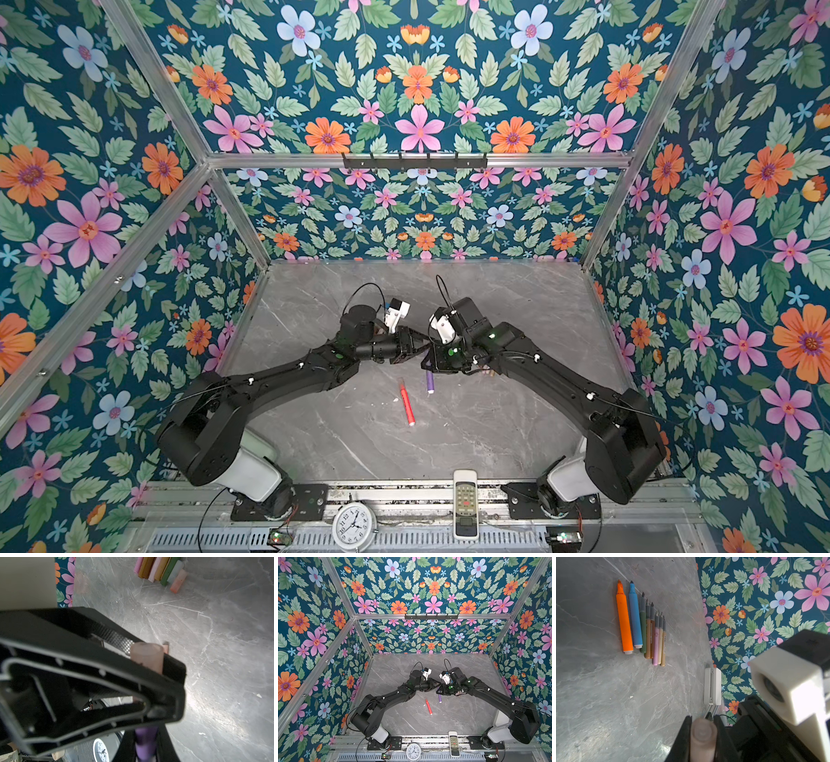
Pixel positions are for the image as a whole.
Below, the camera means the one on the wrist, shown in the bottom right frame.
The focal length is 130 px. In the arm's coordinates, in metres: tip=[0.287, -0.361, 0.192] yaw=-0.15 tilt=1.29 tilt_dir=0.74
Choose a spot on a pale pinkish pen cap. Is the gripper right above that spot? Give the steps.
Pale pinkish pen cap: pixel (703, 739)
Going straight down, the gripper lands at: (702, 723)
Error right in the picture ~ -0.023 m
Error up in the picture ~ -0.004 m
Picture right, in the arm's axes = (cos(yaw), sin(yaw)) = (cos(-0.15), sin(-0.15)) = (0.989, -0.149)
Picture up, in the arm's axes = (-sin(yaw), cos(yaw)) = (0.149, 0.989)
Move = error right * picture right + error up * picture up = -0.023 * (0.989, -0.149) + (-0.004) * (0.149, 0.989) = (-0.023, -0.001) m
Goal = tip + move = (0.287, -0.361) + (-0.023, -0.001) = (0.264, -0.362) m
Distance to move = sqrt((-0.023)**2 + (-0.001)**2) = 0.023 m
Lined up (within 0.02 m)? 0.023 >= 0.02, so no
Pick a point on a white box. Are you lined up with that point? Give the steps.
White box: pixel (712, 686)
Going straight down, the gripper lands at: (702, 723)
Error right in the picture ~ 0.412 m
Error up in the picture ~ 0.077 m
Picture right, in the arm's axes = (cos(yaw), sin(yaw)) = (cos(-0.15), sin(-0.15)) = (0.989, -0.149)
Picture up, in the arm's axes = (-sin(yaw), cos(yaw)) = (0.149, 0.989)
Move = error right * picture right + error up * picture up = 0.412 * (0.989, -0.149) + 0.077 * (0.149, 0.989) = (0.419, 0.015) m
Goal = tip + move = (0.287, -0.361) + (0.419, 0.015) = (0.706, -0.346) m
Distance to move = sqrt(0.419**2 + 0.015**2) = 0.419 m
Lined up (within 0.02 m)? 0.419 >= 0.02, so no
